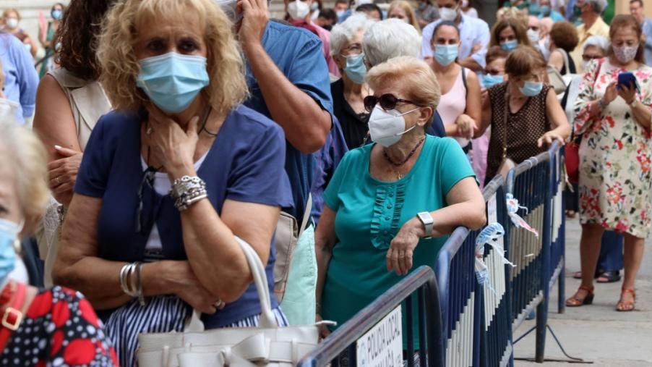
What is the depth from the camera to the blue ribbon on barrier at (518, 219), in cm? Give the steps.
Edge pixels: (506, 193), (537, 237)
True span parallel to the image plane ~ 23.4 cm
Span in pixels = sqrt((537 - 506)**2 + (237 - 193)**2) = 54 px
Focal length ~ 2430 px
Distance = focal length * true span / span in pixels = 2430 * 23.4 / 54 = 1053.0 cm
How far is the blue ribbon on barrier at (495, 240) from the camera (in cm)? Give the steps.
Edge pixels: (479, 233), (496, 294)
True span parallel to the image plane ~ 24.2 cm
Span in pixels = sqrt((496 - 479)**2 + (294 - 233)**2) = 63 px
Distance = focal length * true span / span in pixels = 2430 * 24.2 / 63 = 933.4 cm
